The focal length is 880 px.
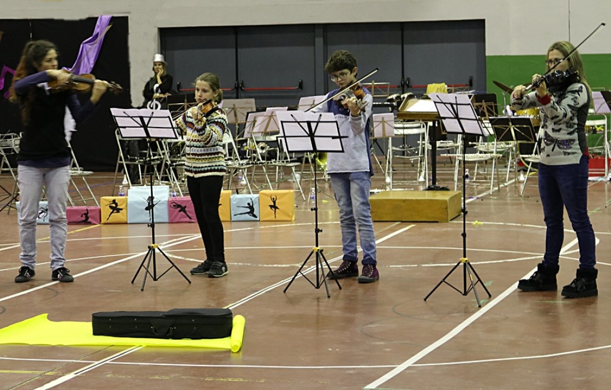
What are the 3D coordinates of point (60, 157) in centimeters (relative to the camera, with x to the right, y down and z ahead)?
(-184, -28, 663)

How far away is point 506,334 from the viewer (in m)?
4.87

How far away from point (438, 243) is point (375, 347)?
3.76 m

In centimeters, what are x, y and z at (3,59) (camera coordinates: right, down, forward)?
(-658, -296, 1925)

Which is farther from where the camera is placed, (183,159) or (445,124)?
(183,159)

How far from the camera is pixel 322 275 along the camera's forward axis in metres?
6.34

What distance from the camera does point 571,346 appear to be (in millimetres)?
4586

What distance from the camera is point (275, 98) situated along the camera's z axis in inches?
779

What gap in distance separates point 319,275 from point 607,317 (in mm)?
2257

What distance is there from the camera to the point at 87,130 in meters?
19.2

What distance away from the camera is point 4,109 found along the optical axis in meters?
19.4

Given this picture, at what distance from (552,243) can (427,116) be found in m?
5.26

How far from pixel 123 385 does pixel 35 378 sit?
1.55ft

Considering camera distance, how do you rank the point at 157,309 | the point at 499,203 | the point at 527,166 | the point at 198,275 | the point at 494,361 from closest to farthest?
1. the point at 494,361
2. the point at 157,309
3. the point at 198,275
4. the point at 499,203
5. the point at 527,166

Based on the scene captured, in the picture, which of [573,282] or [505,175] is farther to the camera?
[505,175]

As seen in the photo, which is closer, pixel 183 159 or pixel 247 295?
pixel 247 295

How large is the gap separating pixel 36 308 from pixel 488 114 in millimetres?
10520

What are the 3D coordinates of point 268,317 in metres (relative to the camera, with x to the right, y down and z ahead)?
(-0.23, 0.75, 5.43)

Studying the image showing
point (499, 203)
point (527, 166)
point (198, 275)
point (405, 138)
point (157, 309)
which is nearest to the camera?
point (157, 309)

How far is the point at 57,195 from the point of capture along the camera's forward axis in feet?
21.8

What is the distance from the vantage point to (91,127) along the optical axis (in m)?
19.2

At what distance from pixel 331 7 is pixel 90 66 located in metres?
5.30

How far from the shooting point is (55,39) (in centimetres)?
1908
